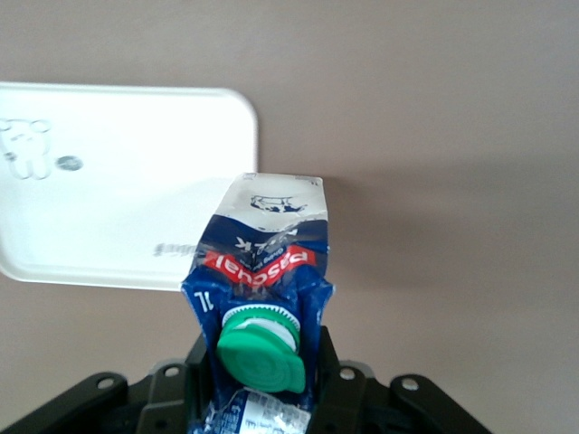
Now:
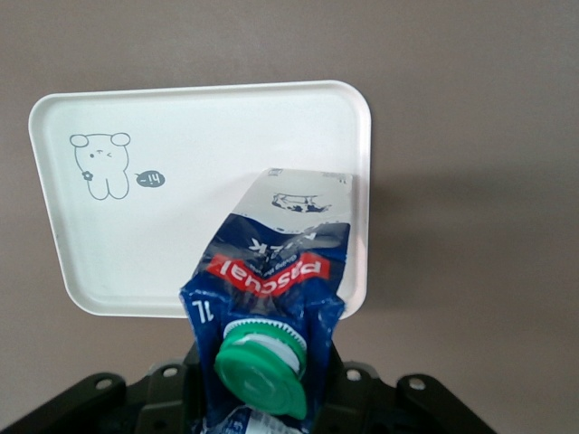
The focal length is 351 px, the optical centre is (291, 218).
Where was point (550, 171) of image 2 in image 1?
[406, 178]
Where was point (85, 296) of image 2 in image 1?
[11, 263]
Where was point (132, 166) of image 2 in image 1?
[52, 151]
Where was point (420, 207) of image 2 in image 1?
hidden
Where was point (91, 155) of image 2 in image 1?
[13, 139]
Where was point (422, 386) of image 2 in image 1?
on the gripper
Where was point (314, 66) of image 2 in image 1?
[210, 75]
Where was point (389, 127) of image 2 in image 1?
[274, 133]
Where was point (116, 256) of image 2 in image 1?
[39, 229]
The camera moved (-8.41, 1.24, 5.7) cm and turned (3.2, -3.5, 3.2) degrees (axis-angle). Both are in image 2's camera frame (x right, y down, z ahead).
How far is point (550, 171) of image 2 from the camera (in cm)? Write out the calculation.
Match in image 1: (406, 178)
Lens distortion: small
Without the rotation = (406, 178) rotated by (-3.2, 3.5, -3.2) degrees = (428, 190)
Shift in x = 428 - 550 = -122 px
Pixels from centre = 428 - 291 = 137 px
Depth = (focal length · move right - pixels from centre · move ahead) / shift = (351 · (-8.41) - 137 · 5.7) / (-122) = (-2951.91 - 780.9) / (-122) = -3732.81 / (-122) = 30.6 cm
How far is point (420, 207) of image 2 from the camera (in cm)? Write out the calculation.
Match in image 1: hidden, so can't triangulate
Depth ≈ 31.7 cm
